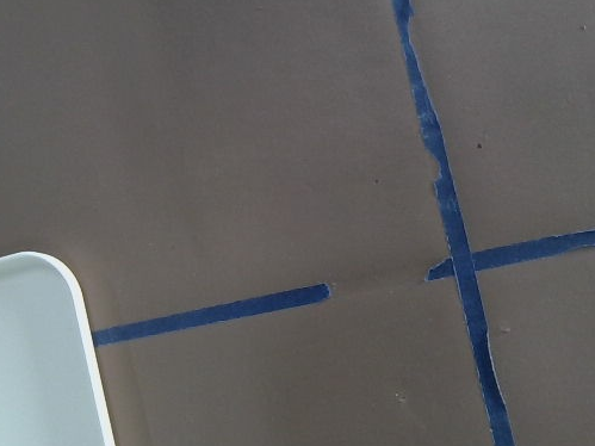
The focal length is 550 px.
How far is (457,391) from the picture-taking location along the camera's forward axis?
0.950ft

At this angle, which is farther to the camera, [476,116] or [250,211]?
[250,211]

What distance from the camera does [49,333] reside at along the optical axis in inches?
13.61

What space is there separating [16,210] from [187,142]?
126mm

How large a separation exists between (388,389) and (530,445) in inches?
2.96

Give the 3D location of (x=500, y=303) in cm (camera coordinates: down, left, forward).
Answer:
(4.1, -10.4, 28.4)

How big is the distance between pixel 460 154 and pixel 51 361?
0.903 feet

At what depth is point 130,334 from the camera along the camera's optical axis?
333mm

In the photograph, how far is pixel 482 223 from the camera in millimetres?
285

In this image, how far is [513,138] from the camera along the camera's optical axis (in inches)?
11.07

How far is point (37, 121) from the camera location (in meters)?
0.347

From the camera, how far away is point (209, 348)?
12.67 inches

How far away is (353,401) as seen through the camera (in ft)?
0.993

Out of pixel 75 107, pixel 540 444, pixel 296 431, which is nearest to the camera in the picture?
pixel 540 444

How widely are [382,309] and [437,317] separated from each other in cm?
2.9

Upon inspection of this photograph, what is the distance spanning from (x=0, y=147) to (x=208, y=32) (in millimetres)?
157

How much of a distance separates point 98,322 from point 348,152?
184 mm

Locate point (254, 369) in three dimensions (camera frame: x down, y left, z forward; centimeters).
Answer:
(8.4, 2.5, 31.6)

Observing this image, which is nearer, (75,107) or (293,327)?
(293,327)

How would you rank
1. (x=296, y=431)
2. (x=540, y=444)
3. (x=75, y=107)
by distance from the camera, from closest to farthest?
1. (x=540, y=444)
2. (x=296, y=431)
3. (x=75, y=107)

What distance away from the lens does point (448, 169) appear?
11.37 inches

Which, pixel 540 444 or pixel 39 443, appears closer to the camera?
pixel 540 444

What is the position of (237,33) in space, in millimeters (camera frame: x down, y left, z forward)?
(-108, 34, 315)
